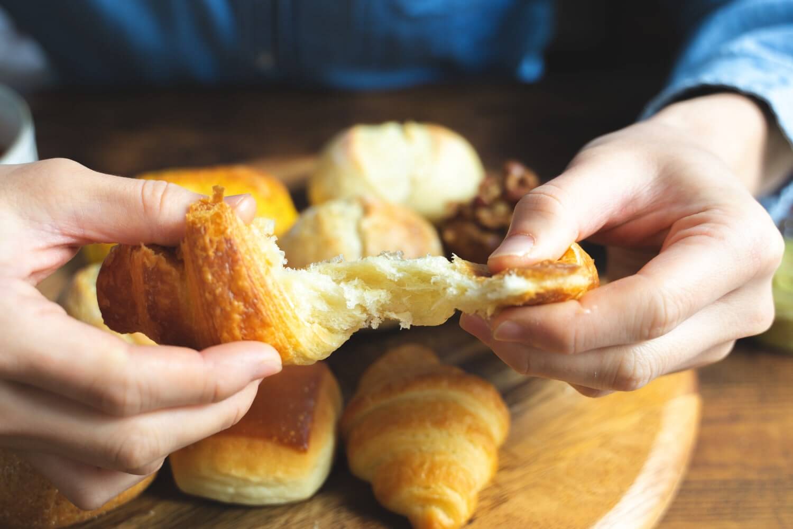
Estimate the camera's range to the baked pastry at 303,299. Measure in centimeters. A rough figure will do.
Answer: ~26 cm
Tell me how long the baked pastry at 303,299 is, end to end. Measure in centimeters. A rough figure will do.
Answer: ~13 cm
Compute the norm of the vector from the baked pastry at 303,299 to the round bread roll at 399,166. Measure in centimeters. A rough figure will do.
Answer: ~21 cm
What's the end-to-end length of the round bread roll at 399,166 (centimeters)? A rough figure will do.
Answer: ~8 cm
